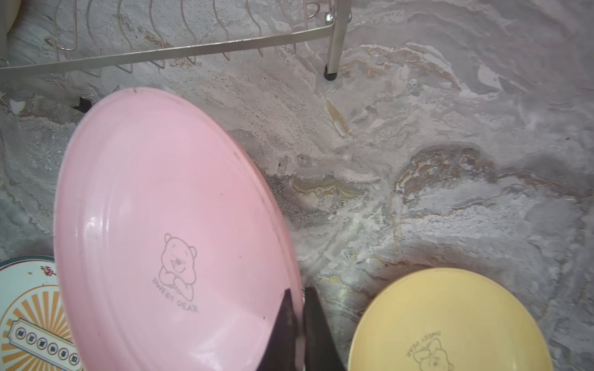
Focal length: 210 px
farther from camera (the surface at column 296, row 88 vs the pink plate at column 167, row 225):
The surface at column 296, row 88.
